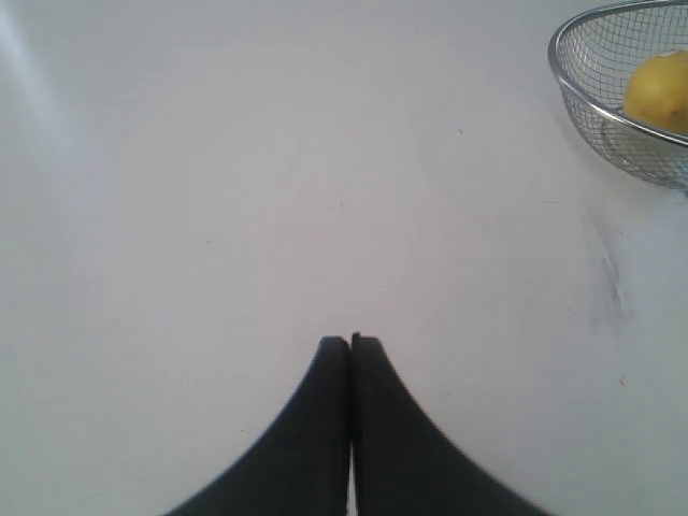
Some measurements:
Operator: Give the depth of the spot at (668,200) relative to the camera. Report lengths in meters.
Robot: 0.354 m
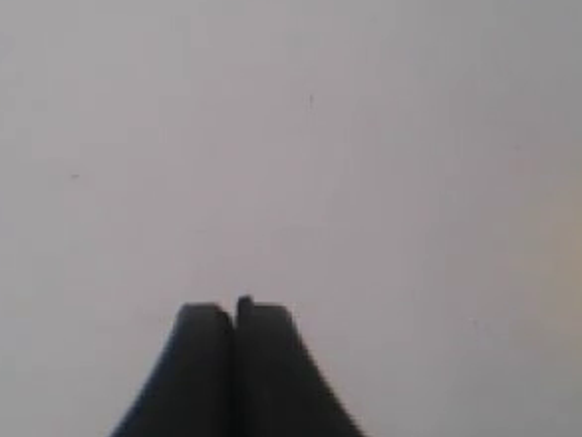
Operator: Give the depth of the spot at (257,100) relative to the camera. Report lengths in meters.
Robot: 0.357 m
